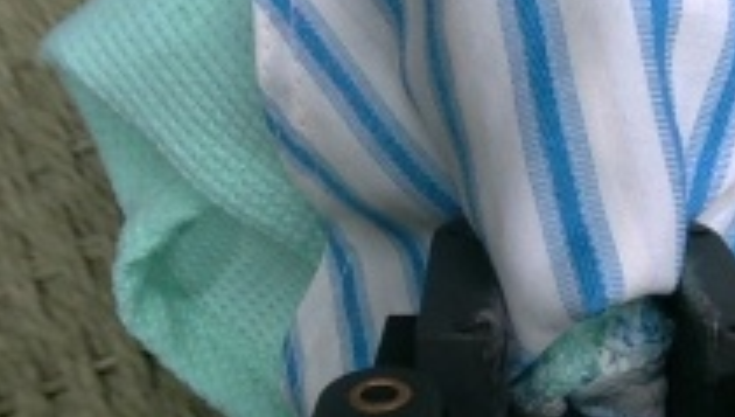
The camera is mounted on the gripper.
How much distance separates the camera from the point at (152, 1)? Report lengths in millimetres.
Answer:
roughly 116 millimetres
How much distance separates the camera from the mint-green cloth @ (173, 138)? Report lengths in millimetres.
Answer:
roughly 119 millimetres
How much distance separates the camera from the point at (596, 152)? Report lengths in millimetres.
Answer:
roughly 83 millimetres
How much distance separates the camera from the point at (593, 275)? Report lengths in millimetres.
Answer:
roughly 82 millimetres
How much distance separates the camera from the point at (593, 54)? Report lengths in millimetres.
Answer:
roughly 83 millimetres
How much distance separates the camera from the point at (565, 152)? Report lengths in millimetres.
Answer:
roughly 83 millimetres
